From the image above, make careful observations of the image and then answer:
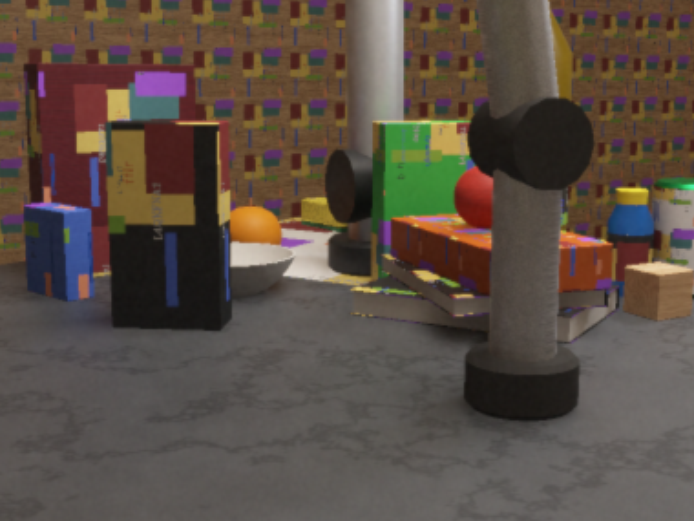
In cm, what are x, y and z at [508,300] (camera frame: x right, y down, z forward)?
(10.1, 2.5, 64.8)

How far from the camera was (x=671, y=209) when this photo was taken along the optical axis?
98.0cm

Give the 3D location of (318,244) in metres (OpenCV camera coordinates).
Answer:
(-0.035, -0.021, 1.289)

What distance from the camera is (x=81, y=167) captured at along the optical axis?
1059 millimetres

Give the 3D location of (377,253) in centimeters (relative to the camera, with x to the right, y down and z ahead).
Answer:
(3.1, -0.8, 105.0)

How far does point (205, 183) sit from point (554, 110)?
334 millimetres

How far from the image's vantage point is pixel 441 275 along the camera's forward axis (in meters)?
0.895

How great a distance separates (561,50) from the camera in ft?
3.731

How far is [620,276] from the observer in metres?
0.994

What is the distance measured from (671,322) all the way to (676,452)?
32.2cm

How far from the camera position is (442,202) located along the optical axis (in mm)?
1036

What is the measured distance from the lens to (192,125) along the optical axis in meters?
0.839

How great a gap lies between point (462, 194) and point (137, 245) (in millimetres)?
278

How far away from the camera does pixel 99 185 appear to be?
3.515 feet

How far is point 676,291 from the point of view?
90.4 cm
